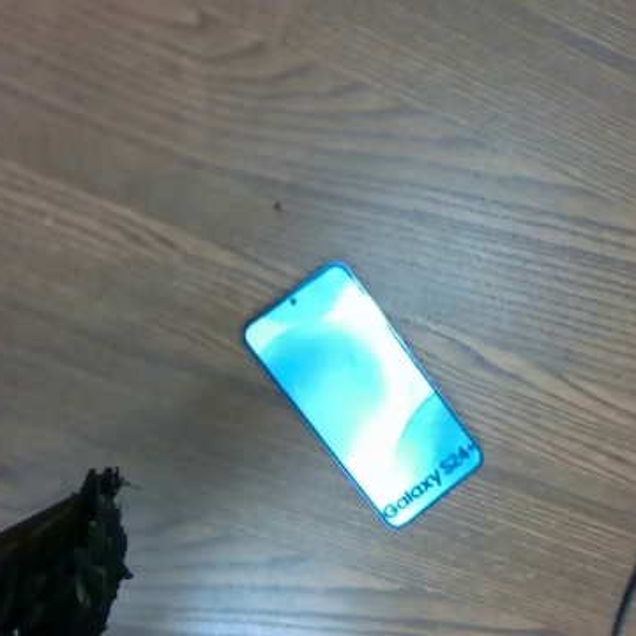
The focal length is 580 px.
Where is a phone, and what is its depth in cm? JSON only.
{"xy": [331, 350], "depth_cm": 34.6}
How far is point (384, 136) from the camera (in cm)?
35.6
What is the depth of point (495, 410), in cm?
37.3
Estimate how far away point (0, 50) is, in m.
0.319
